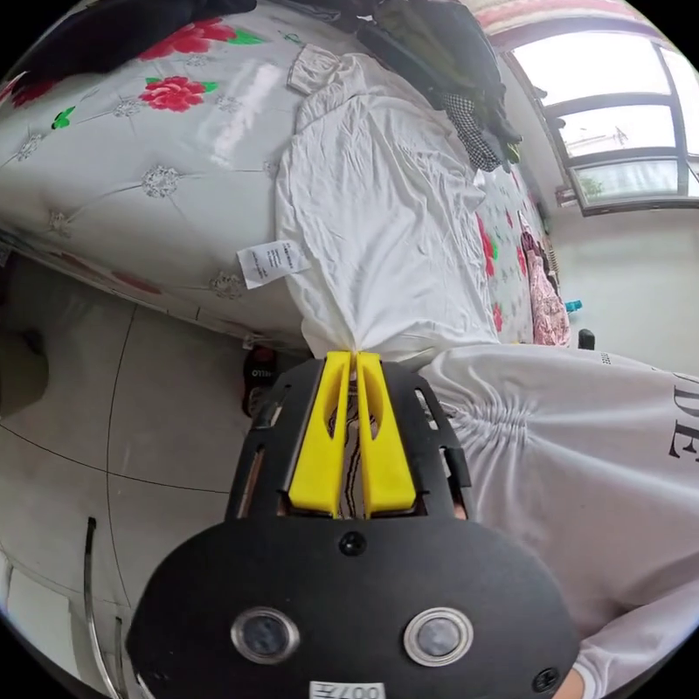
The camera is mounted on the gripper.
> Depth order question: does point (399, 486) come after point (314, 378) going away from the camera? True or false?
False.
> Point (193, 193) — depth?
0.162 m.
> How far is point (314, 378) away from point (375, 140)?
0.394 m.
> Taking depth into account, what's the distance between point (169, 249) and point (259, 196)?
0.096 m.
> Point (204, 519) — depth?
0.759 m.
